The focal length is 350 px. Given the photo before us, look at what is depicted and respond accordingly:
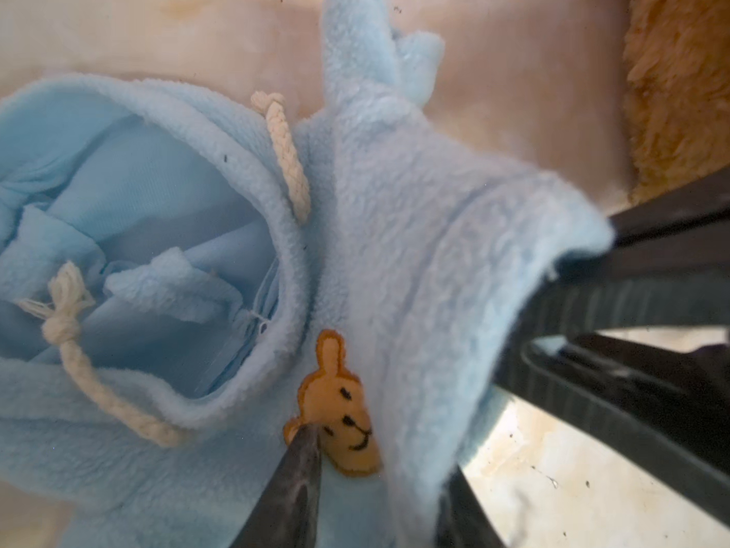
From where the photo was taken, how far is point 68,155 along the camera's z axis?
101 mm

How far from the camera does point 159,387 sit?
0.336ft

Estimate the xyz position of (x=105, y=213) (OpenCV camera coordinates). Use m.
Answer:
(-0.079, -0.018, 0.103)

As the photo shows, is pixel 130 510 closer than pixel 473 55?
Yes

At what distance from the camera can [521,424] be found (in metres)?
0.159

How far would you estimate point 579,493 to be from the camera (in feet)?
0.550

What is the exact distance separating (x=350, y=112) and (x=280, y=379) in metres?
0.075

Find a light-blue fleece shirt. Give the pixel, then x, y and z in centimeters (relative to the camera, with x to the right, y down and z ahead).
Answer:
(133, 284), at (-6.5, 0.2, 9.8)

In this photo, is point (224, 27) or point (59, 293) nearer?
point (59, 293)

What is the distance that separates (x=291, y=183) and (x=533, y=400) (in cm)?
8.3

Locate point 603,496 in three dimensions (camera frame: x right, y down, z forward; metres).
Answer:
(0.113, 0.098, 0.172)

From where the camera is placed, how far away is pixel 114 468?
104 mm

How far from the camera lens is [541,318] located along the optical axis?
0.207 feet

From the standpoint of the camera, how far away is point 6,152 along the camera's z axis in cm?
9.5

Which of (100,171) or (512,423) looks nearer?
(100,171)

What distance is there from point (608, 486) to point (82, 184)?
244mm

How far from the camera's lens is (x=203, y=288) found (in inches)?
4.22

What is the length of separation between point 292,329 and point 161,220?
0.181 feet

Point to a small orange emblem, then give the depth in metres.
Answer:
[341, 408], 0.094 metres
